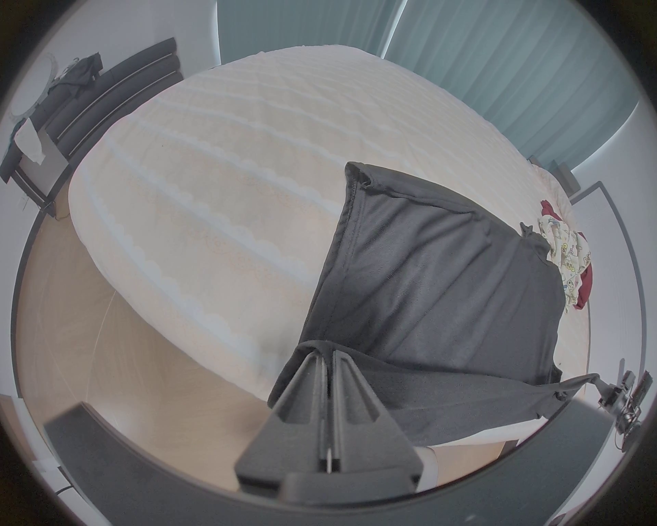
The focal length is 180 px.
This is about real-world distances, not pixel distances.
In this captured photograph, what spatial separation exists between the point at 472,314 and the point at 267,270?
0.23m

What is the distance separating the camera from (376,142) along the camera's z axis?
24.8cm

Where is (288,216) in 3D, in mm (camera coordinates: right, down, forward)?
(-38, -46, 172)

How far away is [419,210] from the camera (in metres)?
0.20

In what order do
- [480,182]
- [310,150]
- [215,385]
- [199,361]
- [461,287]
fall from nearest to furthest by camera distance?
1. [199,361]
2. [461,287]
3. [310,150]
4. [480,182]
5. [215,385]

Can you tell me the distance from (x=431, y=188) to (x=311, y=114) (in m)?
0.23

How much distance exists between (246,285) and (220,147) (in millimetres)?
195

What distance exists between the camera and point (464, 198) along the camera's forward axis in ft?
0.76

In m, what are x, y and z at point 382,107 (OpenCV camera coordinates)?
(0.124, -0.349, 0.311)

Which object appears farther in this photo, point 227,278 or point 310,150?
point 310,150

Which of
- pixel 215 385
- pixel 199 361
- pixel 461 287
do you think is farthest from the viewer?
pixel 215 385

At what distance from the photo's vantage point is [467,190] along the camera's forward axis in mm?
266

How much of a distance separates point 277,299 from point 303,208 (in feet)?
0.31

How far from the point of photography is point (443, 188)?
0.737 ft

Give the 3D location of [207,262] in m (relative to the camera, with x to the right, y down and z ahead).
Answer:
(-0.106, 0.000, 0.142)

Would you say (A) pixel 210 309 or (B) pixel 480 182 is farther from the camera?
(B) pixel 480 182

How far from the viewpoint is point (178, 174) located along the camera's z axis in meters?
0.17

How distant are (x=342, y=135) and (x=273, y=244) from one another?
0.686 feet

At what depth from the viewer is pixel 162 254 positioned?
134 mm

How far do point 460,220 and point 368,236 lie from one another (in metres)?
0.16

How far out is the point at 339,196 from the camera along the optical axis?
7.59 inches

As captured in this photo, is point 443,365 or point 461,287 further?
point 461,287

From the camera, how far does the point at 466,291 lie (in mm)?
182
